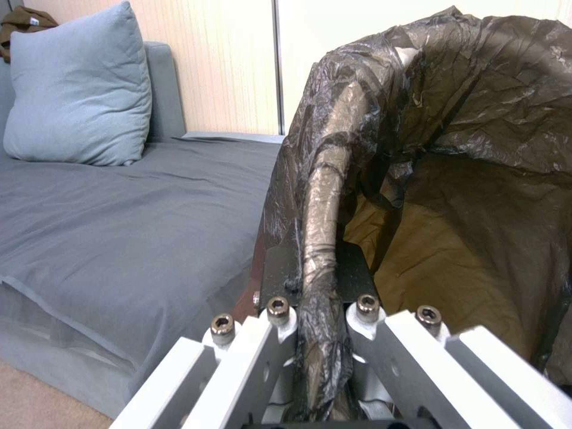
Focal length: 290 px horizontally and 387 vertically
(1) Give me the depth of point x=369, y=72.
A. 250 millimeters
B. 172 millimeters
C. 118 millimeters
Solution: C
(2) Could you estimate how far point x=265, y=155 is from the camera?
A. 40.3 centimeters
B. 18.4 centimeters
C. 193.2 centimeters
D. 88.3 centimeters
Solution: D
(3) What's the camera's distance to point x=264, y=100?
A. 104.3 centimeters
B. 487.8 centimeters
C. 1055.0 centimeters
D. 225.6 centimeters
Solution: A
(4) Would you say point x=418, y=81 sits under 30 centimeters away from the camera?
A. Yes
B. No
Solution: A
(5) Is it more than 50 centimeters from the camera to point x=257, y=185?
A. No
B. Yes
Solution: B
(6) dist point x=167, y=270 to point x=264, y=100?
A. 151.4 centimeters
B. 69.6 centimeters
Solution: B
